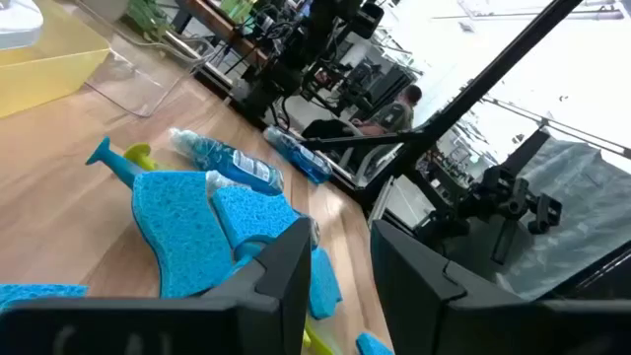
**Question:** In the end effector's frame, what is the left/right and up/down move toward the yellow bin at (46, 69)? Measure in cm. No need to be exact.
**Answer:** left by 26 cm / up by 5 cm

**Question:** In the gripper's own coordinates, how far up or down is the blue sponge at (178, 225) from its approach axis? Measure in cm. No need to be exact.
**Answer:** down by 7 cm

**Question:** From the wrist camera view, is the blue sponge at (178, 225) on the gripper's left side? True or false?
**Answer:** true

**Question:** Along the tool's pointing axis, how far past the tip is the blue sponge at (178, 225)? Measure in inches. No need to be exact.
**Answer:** 5 in

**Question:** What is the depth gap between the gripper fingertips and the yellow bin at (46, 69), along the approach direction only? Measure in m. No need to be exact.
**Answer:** 0.21 m

